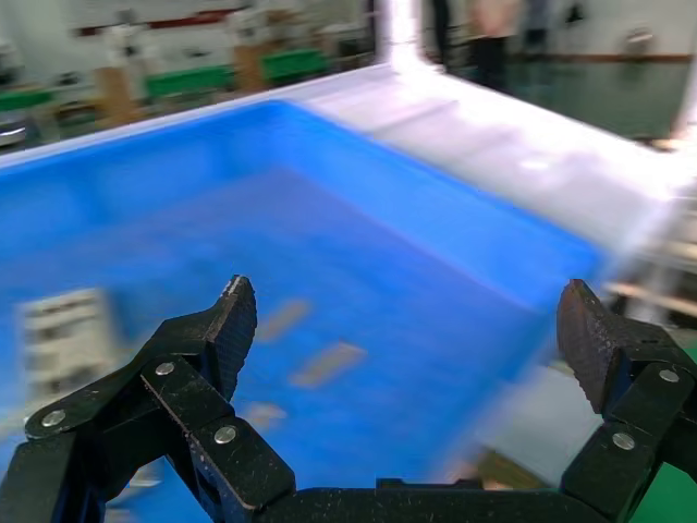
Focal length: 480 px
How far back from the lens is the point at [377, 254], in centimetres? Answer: 38 cm
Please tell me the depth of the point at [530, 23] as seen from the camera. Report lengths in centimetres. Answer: 400 cm
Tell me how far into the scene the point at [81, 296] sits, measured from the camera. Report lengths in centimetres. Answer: 32 cm
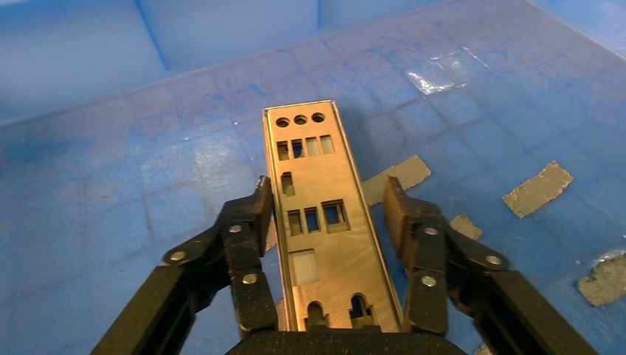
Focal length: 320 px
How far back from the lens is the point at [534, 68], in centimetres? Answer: 24 cm
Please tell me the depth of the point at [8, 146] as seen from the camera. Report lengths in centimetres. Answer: 20 cm
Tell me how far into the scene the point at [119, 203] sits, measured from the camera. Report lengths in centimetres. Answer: 18 cm
